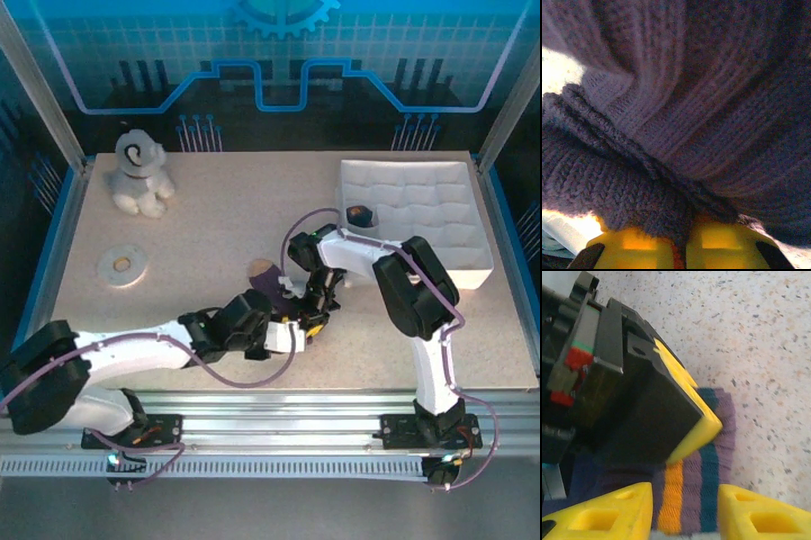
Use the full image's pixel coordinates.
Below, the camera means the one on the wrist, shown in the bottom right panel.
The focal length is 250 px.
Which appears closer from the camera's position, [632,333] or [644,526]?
[644,526]

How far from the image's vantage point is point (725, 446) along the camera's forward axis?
0.149 meters

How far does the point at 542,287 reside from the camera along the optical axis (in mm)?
94

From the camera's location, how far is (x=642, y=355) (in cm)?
9.8

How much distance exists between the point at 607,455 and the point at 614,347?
59 mm

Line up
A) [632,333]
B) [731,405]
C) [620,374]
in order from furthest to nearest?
[731,405] → [632,333] → [620,374]

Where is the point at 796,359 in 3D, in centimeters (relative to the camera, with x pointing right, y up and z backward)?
(7.5, 2.8, -15.1)

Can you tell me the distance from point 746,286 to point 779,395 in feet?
0.275

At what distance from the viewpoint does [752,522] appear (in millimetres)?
67

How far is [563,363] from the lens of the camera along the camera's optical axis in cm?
6.8

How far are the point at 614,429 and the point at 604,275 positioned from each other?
205 mm

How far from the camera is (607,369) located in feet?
0.229

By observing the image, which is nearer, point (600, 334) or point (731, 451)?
point (600, 334)

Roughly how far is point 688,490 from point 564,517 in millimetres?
80

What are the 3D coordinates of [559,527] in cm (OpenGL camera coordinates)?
(-2.9, -3.0, -6.1)

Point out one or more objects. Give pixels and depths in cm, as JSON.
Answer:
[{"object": "striped cuff", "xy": [699, 464], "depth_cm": 13.9}]

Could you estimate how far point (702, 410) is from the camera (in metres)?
0.117

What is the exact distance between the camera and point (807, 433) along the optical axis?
0.460 ft
